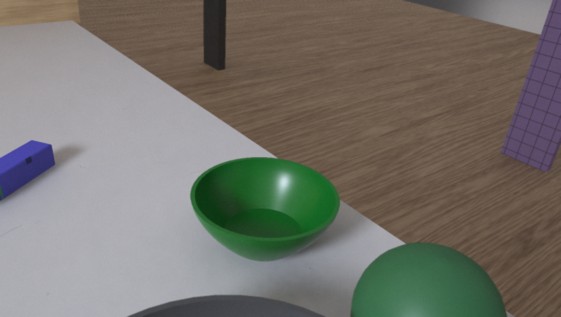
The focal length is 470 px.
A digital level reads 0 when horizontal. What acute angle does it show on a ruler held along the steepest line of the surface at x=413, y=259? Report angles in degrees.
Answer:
23°
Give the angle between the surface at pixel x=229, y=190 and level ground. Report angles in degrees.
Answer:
56°
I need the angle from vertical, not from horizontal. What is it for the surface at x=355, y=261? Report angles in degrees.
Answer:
90°
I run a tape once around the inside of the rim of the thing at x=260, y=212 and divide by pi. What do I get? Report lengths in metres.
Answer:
0.09 m
